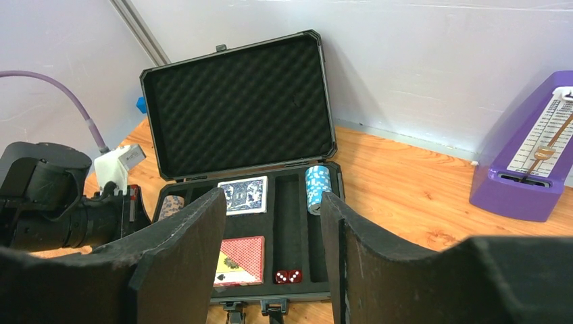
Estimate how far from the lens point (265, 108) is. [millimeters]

513

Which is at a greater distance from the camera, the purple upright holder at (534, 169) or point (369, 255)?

purple upright holder at (534, 169)

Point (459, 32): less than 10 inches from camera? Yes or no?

No

